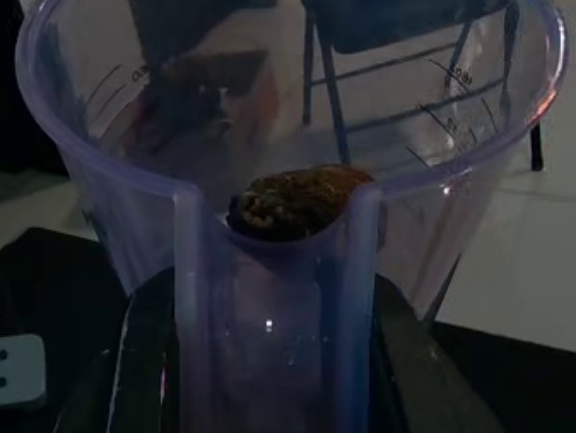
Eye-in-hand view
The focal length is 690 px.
Input: Could you estimate how far the spot at pixel (x=135, y=305) is from the camera? Reply in plain English.
Output: In camera coordinates, the spot at pixel (x=135, y=305) has a depth of 8.3 cm.
Input: Could you estimate how far the spot at pixel (x=388, y=329) is from the camera? Reply in plain English.
Output: In camera coordinates, the spot at pixel (x=388, y=329) has a depth of 8.3 cm.
Input: Could you estimate how far the spot at pixel (x=440, y=396) is from the camera? Reply in plain English.
Output: In camera coordinates, the spot at pixel (x=440, y=396) has a depth of 7.6 cm.
Input: Could you estimate how far the spot at pixel (x=306, y=392) is from the camera? Reply in plain English.
Output: In camera coordinates, the spot at pixel (x=306, y=392) has a depth of 9.0 cm.
Input: Could you estimate how far the spot at pixel (x=301, y=387) is from the camera? Reply in plain English.
Output: In camera coordinates, the spot at pixel (x=301, y=387) has a depth of 9.0 cm.
